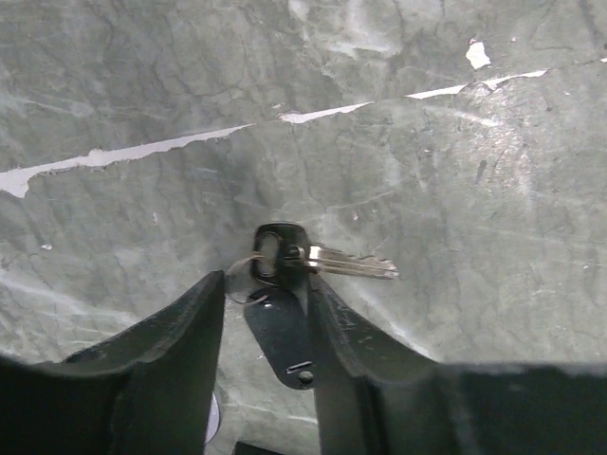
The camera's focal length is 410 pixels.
Pixel [287, 219] appears at a camera distance of 14.5 centimeters.
The z-distance from the camera to pixel [448, 253] is 14.9 centimeters.
Pixel [285, 325] sits 15.6 centimeters from the camera.
The direct distance between pixel [600, 281] and pixel [15, 256] works out to 21.8 centimeters.
In camera coordinates, pixel [285, 335] has a depth of 15.7 centimeters.
The camera sees pixel [475, 27] at a depth of 12.5 centimeters.
Measured from the camera, pixel [600, 281] is 15.2 centimeters away.
